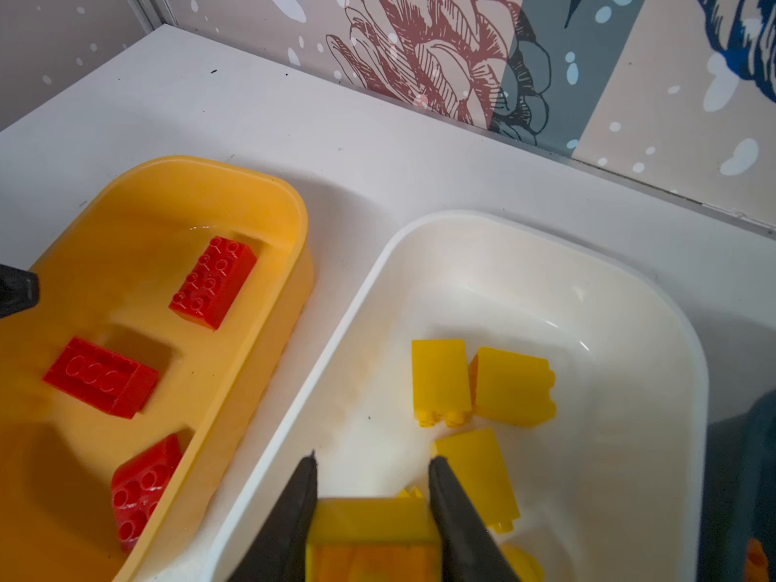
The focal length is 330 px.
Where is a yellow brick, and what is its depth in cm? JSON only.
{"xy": [438, 358], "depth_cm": 19.2}
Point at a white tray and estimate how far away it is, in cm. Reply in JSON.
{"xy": [473, 277], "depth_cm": 23.3}
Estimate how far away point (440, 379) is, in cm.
18.7
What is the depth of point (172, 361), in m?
0.240
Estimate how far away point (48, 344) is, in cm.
21.8
